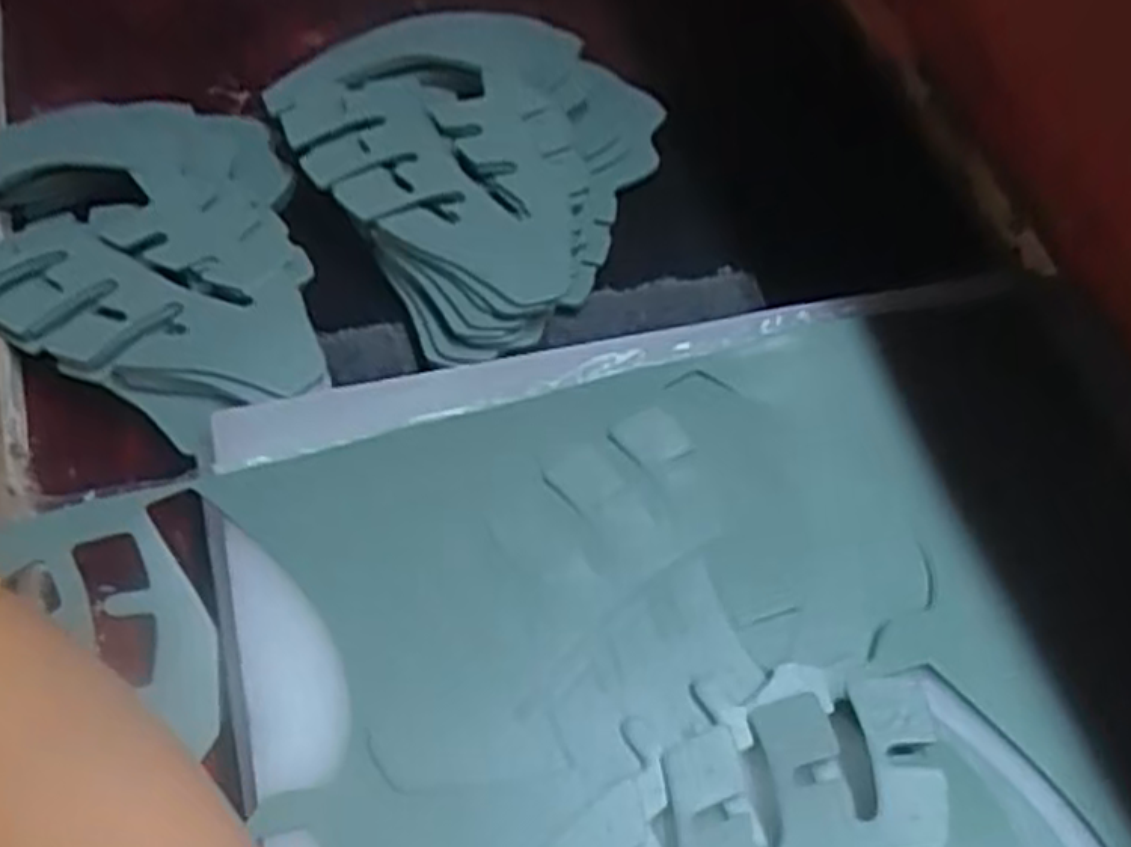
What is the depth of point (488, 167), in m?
0.46
